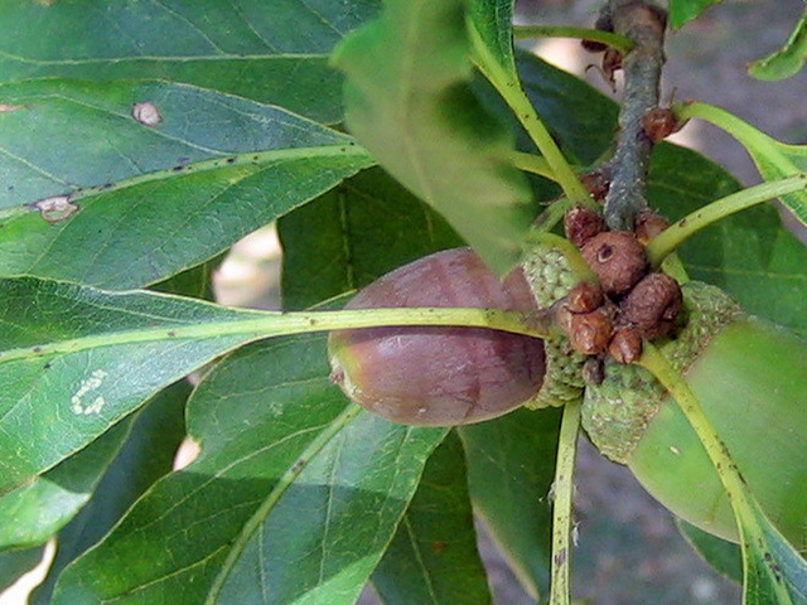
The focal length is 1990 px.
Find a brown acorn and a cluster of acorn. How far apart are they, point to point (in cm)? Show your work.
Brown acorn: at (438, 348), depth ≈ 17.2 cm
Cluster of acorn: at (622, 396), depth ≈ 17.8 cm
Gap across the image ≈ 1.7 cm
Depth gap = 17.8 − 17.2 = 0.6 cm
Distance = √(gap across the image² + depth gap²) = √(1.7² + 0.6²) = 1.8 cm
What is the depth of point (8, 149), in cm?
18.7
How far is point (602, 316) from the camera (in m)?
0.17
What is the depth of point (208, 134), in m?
0.19
